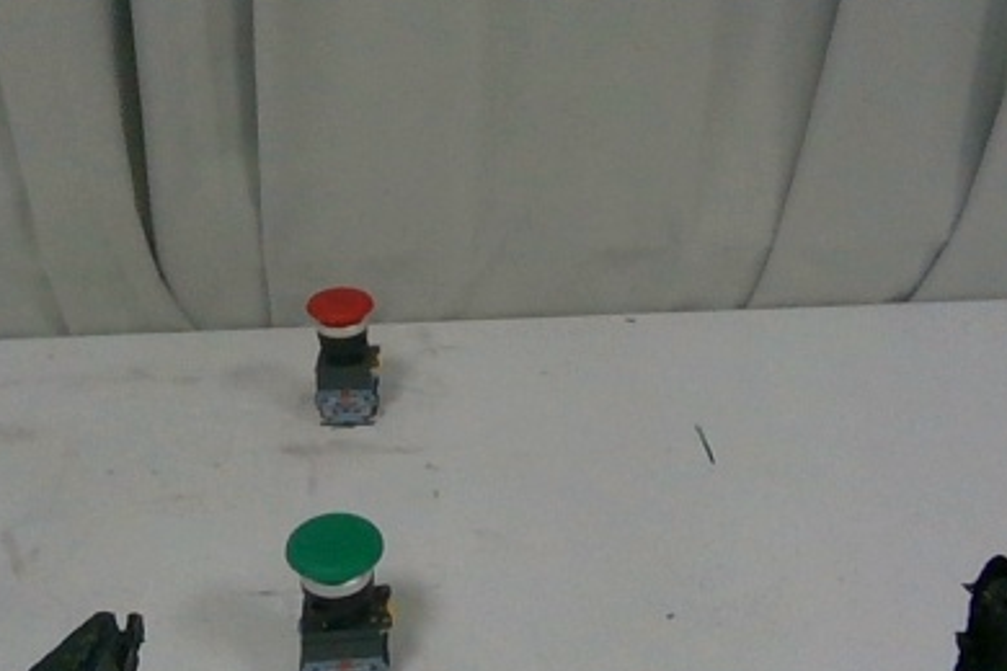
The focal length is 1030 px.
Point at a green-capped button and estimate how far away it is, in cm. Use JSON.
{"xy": [334, 548], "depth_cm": 40.1}
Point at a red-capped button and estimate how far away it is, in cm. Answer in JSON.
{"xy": [334, 308], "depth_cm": 57.3}
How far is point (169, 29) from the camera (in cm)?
58.1
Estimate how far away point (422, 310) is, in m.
0.70
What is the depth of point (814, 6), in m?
0.60
